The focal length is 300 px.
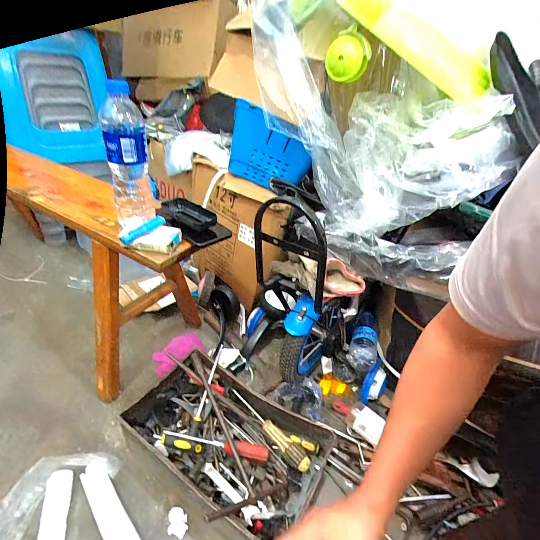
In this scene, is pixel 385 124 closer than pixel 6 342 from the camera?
Yes

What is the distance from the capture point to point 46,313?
34.42 inches

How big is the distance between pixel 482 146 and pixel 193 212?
542mm

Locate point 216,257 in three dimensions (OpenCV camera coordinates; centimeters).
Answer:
(-16.4, -4.0, 92.5)

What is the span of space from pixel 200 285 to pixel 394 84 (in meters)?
0.733

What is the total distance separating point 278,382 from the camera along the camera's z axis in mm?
754

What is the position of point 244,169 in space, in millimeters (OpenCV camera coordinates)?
(-63, -249, 752)

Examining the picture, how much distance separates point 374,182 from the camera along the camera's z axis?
0.632m

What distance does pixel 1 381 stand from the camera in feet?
2.295

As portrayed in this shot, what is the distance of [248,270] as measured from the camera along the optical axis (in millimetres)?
848

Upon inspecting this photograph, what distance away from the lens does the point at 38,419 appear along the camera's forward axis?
2.091 ft

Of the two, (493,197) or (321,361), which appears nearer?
(493,197)

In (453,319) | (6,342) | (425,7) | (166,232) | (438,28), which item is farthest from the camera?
(6,342)

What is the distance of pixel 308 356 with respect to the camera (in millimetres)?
734

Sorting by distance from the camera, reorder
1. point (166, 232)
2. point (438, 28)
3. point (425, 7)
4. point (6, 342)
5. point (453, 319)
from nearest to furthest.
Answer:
point (453, 319), point (166, 232), point (425, 7), point (438, 28), point (6, 342)

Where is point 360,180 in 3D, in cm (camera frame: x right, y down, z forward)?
(19.2, -19.0, 64.0)

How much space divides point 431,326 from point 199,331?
0.660 m

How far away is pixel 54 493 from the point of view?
527mm

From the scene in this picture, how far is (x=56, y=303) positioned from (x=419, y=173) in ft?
3.372

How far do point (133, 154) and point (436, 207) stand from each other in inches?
20.25

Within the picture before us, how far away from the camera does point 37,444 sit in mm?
598

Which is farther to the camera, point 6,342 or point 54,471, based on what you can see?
point 6,342

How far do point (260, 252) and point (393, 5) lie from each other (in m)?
0.445
